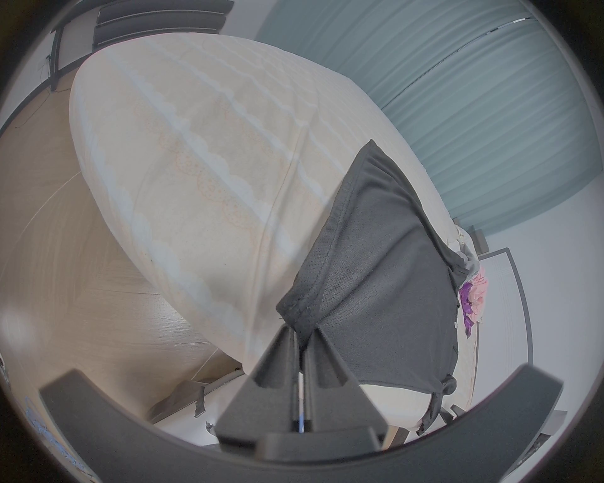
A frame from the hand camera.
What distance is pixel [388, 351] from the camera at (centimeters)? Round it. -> 15cm
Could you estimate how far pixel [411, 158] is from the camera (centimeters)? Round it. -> 69cm
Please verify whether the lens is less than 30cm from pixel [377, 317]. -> Yes
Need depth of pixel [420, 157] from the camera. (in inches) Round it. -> 47in
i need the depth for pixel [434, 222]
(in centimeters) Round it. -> 49cm
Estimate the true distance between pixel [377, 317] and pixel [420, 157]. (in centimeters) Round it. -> 168cm
